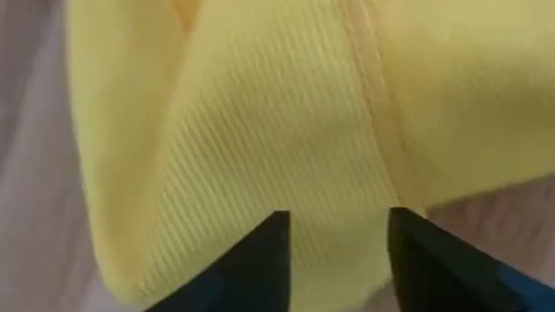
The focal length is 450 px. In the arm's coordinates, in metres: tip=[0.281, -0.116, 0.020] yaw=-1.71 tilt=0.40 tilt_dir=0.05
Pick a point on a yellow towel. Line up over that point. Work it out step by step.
Yellow towel: pixel (351, 57)
Where the gripper would land: (337, 225)
Offset right in the image ≈ 0.003 m
Offset up in the image ≈ 0.042 m
Image right, in the arm's axes = (cos(yaw), sin(yaw)) = (cos(-1.71), sin(-1.71)) = (-0.139, -0.990)
Image up, in the arm's axes = (-sin(yaw), cos(yaw)) = (0.990, -0.139)
Move = offset right × image right + offset up × image up = 0.003 × (-0.139, -0.990) + 0.042 × (0.990, -0.139) = (0.041, -0.009) m
Goal = tip + move = (0.281, -0.116) + (0.041, -0.009) = (0.322, -0.125) m
Distance to move = √(0.041² + (-0.009)²) = 0.042 m
Lined up before moving (within 0.02 m)? 0.042 ≥ 0.02, so no
